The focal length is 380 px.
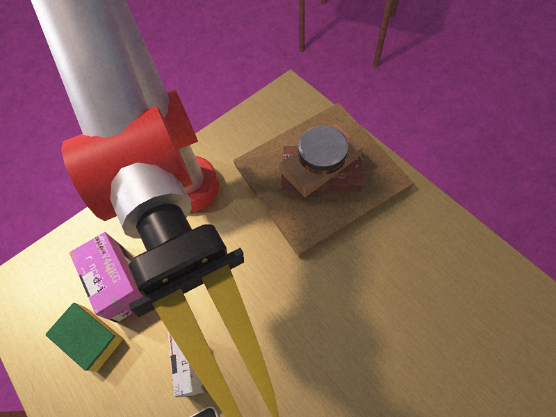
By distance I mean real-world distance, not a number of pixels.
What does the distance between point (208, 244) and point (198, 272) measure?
0.03 meters

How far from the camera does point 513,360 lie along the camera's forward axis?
1.901 feet

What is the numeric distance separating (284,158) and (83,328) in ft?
1.46

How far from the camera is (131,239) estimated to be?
2.320ft

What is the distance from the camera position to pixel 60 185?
165.0 centimetres

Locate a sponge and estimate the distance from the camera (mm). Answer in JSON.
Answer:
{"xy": [84, 337], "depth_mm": 596}

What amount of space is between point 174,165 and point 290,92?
0.56 metres

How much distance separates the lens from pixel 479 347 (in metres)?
0.59

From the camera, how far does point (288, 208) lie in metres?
0.69

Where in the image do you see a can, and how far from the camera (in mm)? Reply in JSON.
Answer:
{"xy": [322, 149], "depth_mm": 640}

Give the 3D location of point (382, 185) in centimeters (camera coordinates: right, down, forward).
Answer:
(19.4, -4.3, 70.3)

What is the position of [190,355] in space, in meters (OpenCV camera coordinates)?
(-0.066, 0.112, 0.287)

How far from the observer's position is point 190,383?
0.53 m

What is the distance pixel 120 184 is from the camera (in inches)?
13.09

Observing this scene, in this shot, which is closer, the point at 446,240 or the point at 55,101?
the point at 446,240

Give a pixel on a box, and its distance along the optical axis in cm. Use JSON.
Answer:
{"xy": [320, 206], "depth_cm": 69.0}

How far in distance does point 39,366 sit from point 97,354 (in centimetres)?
11.9

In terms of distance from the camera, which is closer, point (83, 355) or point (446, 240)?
point (83, 355)

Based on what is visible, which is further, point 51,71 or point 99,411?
point 51,71

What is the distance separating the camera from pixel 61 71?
340 mm
